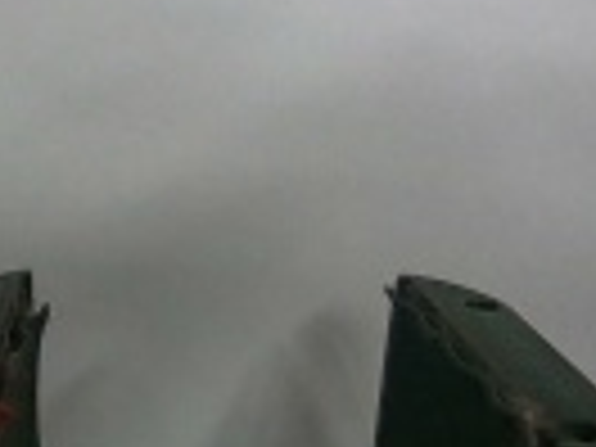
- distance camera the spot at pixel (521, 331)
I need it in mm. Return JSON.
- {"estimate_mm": 93}
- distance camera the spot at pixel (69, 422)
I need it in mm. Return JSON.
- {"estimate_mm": 113}
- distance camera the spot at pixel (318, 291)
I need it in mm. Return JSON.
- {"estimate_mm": 135}
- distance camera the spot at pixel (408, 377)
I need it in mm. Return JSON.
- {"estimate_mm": 96}
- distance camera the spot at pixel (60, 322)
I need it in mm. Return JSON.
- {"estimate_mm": 120}
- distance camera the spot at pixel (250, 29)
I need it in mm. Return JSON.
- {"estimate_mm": 159}
